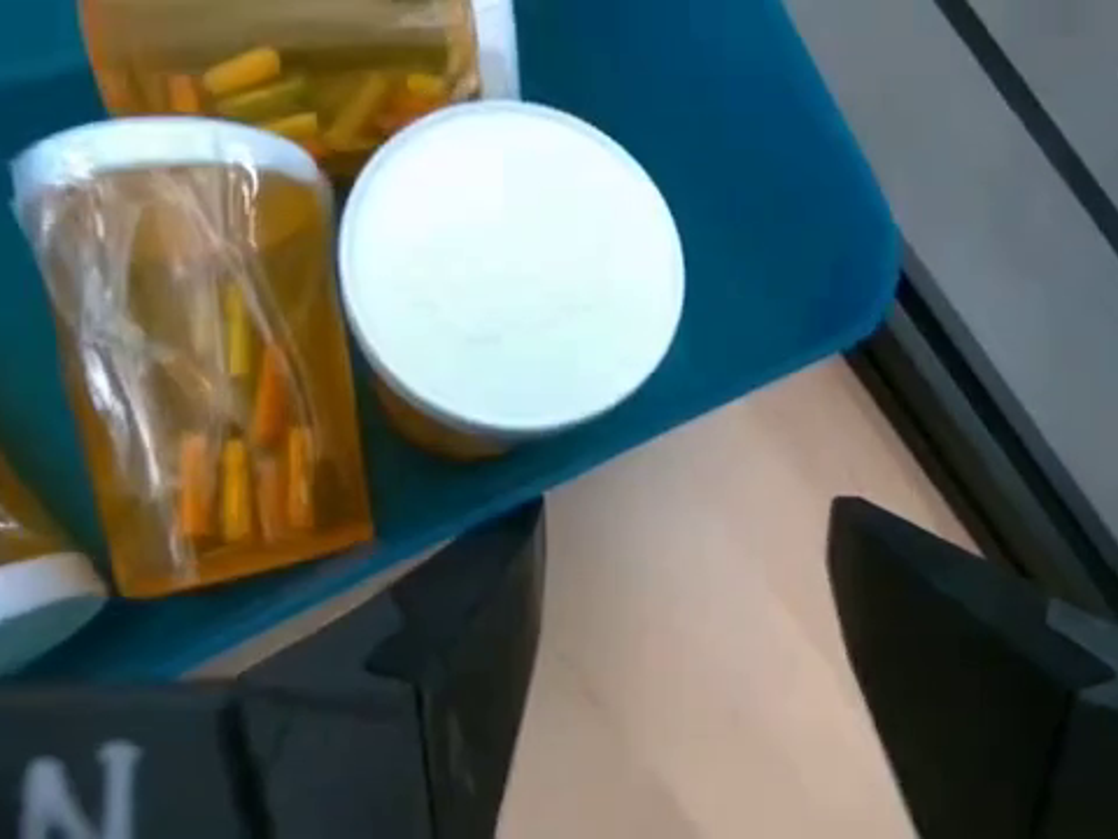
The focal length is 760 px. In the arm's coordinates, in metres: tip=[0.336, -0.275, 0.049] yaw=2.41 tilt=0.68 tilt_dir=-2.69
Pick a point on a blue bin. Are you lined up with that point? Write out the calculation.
Blue bin: at (5, 96)
Spot straight below the gripper: (585, 572)
Offset right in the picture: about -0.118 m
Offset up in the picture: about 0.085 m
Picture right, in the arm's axes = (cos(yaw), sin(yaw)) = (cos(2.41), sin(2.41)) = (-0.744, 0.668)
Picture up, in the arm's axes = (-sin(yaw), cos(yaw)) = (-0.668, -0.744)
Move = offset right * picture right + offset up * picture up = -0.118 * (-0.744, 0.668) + 0.085 * (-0.668, -0.744) = (0.031, -0.142) m
Target = tip + move = (0.336, -0.275) + (0.031, -0.142) = (0.367, -0.417) m
Distance to move = sqrt(0.031^2 + (-0.142)^2) = 0.145 m
Lined up (within 0.02 m)? 0.145 >= 0.02, so no
